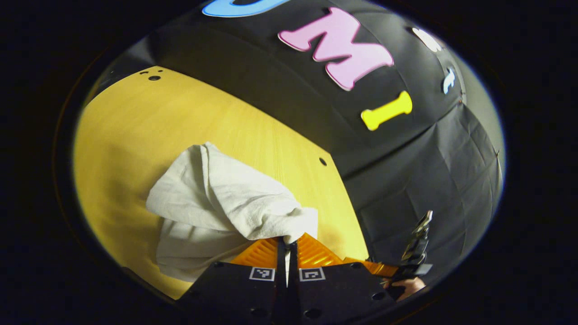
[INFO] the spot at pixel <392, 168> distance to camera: 70.0 cm
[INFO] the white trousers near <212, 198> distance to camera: 13.6 cm
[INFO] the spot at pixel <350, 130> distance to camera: 66.1 cm
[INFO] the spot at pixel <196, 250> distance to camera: 11.6 cm
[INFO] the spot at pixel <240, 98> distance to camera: 50.6 cm
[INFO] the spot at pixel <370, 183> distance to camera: 73.6 cm
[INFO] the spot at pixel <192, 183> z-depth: 14.4 cm
